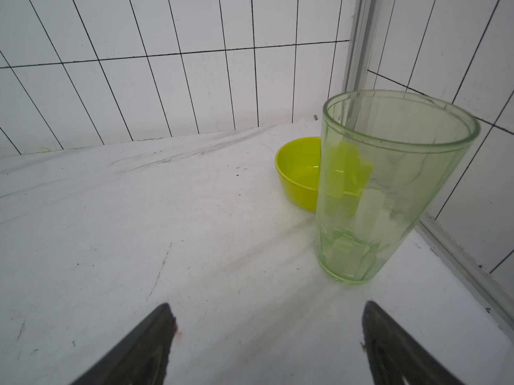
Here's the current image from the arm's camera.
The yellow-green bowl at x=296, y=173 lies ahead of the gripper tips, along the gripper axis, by 9 in.
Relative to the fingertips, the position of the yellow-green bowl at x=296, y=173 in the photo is higher.
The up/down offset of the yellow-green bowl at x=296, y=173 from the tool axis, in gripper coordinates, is 1 in down.
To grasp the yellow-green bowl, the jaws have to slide right.
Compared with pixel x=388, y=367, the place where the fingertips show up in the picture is higher.
